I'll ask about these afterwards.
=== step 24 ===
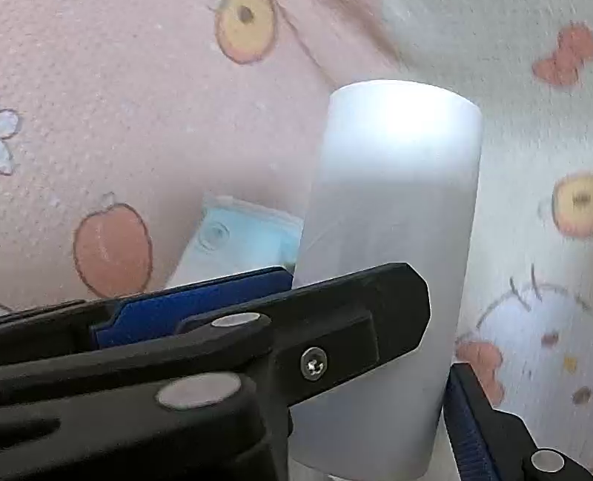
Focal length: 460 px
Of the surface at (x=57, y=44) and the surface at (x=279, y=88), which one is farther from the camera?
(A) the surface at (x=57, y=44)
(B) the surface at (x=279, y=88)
B
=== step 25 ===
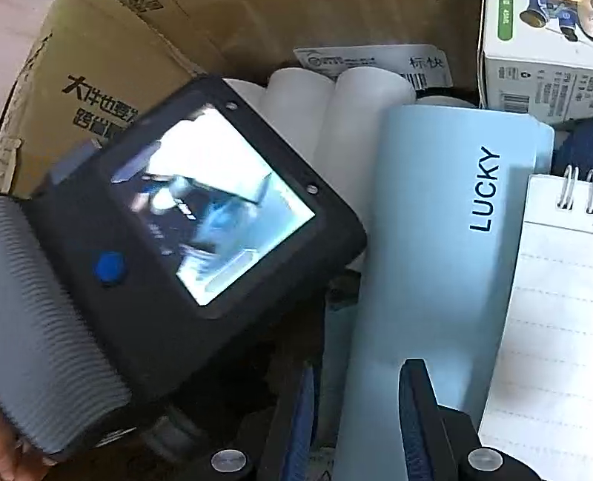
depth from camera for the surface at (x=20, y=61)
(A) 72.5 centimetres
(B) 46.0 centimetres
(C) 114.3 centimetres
B
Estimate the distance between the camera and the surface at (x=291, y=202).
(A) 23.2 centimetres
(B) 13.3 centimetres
B
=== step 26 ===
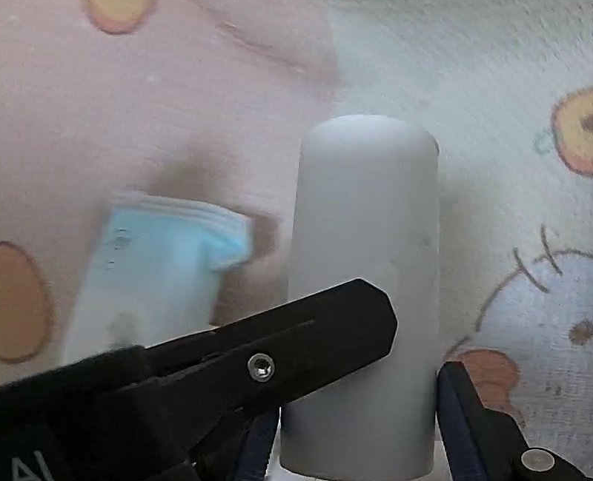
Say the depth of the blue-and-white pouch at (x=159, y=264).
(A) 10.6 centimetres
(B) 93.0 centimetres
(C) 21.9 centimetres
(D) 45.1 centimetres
C
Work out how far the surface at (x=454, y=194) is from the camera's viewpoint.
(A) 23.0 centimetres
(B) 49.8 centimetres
A
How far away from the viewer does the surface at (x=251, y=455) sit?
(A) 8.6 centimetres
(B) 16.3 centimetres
A
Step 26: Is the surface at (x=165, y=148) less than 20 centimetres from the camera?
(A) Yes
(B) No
B
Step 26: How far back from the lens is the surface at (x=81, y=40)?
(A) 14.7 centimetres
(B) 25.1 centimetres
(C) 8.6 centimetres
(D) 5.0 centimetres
B
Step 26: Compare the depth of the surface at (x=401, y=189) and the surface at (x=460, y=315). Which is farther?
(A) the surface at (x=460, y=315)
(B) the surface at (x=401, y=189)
A
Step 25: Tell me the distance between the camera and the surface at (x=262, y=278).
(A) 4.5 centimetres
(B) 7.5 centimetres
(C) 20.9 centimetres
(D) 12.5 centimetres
D
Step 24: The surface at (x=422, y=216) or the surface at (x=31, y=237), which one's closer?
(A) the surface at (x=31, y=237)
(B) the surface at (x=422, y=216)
B
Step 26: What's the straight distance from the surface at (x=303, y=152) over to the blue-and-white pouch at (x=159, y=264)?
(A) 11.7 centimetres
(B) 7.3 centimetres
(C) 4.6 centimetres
A
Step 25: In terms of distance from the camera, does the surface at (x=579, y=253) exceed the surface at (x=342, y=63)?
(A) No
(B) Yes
A
